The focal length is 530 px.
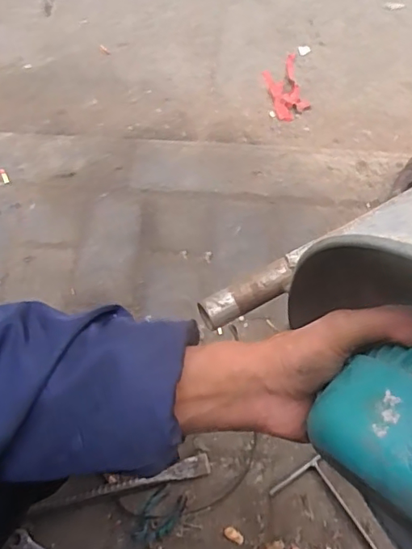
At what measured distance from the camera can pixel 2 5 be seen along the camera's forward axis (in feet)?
5.08

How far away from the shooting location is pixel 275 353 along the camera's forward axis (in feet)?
1.15

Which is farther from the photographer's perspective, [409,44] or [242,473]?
[409,44]

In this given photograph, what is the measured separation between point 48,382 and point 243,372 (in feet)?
0.43

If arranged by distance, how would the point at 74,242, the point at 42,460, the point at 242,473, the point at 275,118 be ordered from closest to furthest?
the point at 42,460, the point at 242,473, the point at 74,242, the point at 275,118

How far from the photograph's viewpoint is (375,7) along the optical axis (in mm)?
1519

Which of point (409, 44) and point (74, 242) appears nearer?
point (74, 242)

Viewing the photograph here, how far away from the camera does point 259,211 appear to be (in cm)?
112.1

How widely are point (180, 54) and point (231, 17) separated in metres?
0.20

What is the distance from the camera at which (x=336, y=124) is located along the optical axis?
1421 millimetres

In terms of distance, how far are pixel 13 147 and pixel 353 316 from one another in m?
1.02

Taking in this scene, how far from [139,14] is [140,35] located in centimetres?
8.9

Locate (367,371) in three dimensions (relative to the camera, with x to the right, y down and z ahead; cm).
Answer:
(9.5, 5.8, 32.1)

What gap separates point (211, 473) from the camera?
2.953 feet

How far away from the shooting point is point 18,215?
3.539ft

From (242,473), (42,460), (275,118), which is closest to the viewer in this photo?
(42,460)

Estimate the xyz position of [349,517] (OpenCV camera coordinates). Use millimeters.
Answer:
(236, 400, 893)

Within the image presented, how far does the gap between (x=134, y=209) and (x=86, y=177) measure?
0.14 metres

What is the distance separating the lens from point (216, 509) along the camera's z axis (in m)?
0.89

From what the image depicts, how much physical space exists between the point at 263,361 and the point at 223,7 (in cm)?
142.9

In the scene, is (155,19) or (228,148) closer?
(228,148)

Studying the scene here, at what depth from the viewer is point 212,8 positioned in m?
1.52

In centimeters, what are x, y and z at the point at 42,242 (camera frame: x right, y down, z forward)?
(-33.2, -6.6, 105.8)
